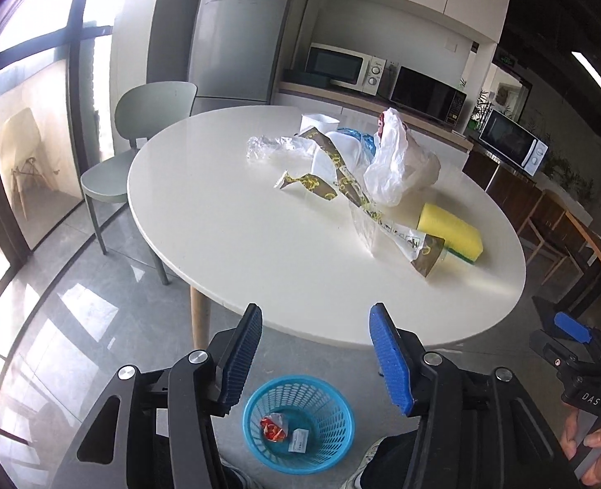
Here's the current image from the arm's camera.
Q: How much distance separates the camera from the point at column 164, row 224? Report lengths in inches.
A: About 8.8 inches.
Q: which one closer to camera, the point at column 357, row 35 or the point at column 374, row 385?
A: I'd say the point at column 374, row 385.
Q: Verify: the point at column 473, row 341 has smaller depth from the camera than the point at column 276, row 401.
A: no
